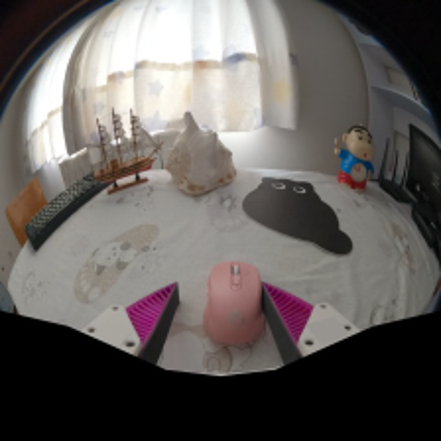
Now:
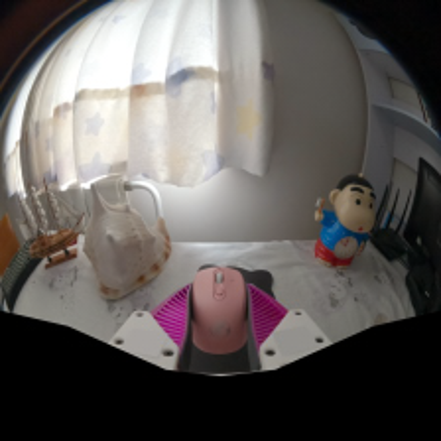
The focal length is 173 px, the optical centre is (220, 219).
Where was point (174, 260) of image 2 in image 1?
[240, 175]
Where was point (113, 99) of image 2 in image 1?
[170, 71]
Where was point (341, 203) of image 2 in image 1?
[350, 141]
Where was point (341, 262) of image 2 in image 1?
[357, 185]
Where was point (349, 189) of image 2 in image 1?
[354, 131]
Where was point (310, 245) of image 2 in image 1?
[334, 177]
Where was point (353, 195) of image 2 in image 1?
[357, 134]
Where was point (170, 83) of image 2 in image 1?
[227, 62]
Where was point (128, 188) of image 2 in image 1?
hidden
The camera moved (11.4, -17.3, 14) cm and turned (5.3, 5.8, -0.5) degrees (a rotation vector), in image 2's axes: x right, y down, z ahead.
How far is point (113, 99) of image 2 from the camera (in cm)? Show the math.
Same point in image 1: (170, 71)
Lens distortion: too large to triangulate
Estimated depth: about 38.7 cm
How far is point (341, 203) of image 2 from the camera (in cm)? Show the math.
Same point in image 1: (350, 141)
Lens distortion: too large to triangulate
Estimated depth: about 29.6 cm
